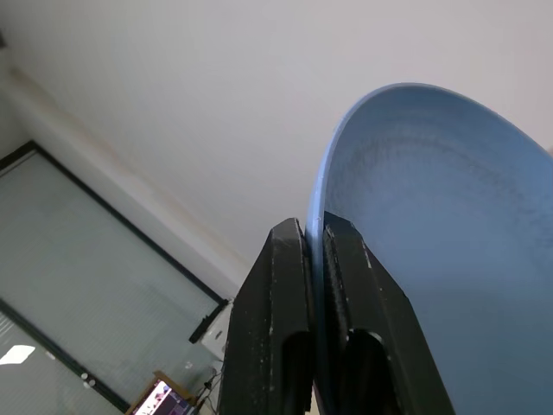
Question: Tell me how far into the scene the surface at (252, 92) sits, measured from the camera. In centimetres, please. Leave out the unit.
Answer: 87.3

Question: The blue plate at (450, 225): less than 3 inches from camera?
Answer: Nope

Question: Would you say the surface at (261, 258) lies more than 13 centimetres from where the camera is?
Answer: Nope

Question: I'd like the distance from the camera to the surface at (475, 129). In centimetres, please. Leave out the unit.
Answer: 17.2

